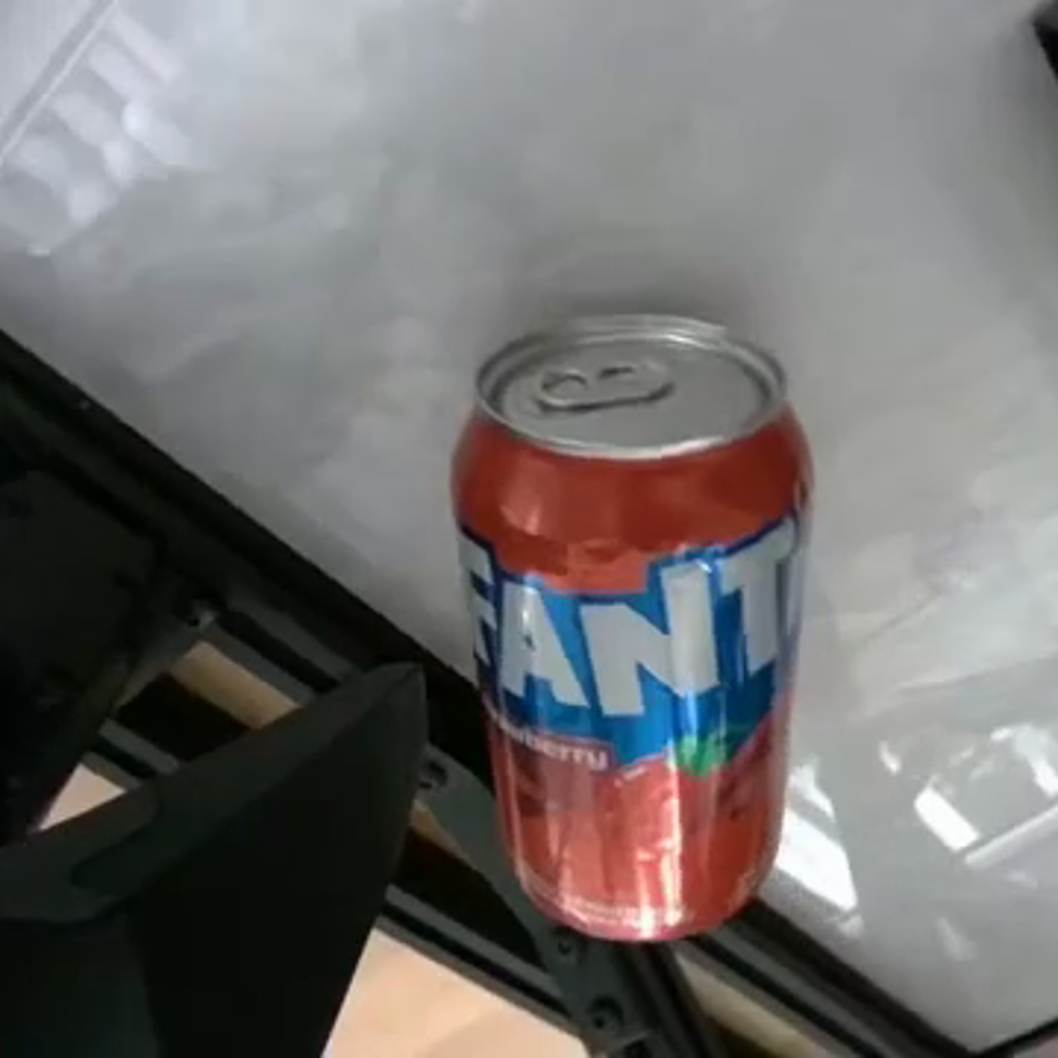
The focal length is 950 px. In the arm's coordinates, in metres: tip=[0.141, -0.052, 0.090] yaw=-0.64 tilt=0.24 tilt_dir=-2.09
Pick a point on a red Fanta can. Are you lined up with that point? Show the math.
Red Fanta can: at (633, 636)
Going straight down, the gripper lands at: (732, 536)
Gap right in the image: about -0.015 m
Gap up in the image: about -0.015 m
Image right, in the arm's axes = (cos(yaw), sin(yaw)) = (cos(-0.64), sin(-0.64)) = (0.802, -0.597)
Image up, in the arm's axes = (-sin(yaw), cos(yaw)) = (0.597, 0.802)
Move = gap right * image right + gap up * image up = -0.015 * (0.802, -0.597) + (-0.015) * (0.597, 0.802) = (-0.021, -0.003) m
New position = tip + move = (0.141, -0.052) + (-0.021, -0.003) = (0.120, -0.055) m
Length of the move = sqrt((-0.021)^2 + (-0.003)^2) = 0.021 m
Lined up (within 0.02 m)? 0.021 >= 0.02, so no
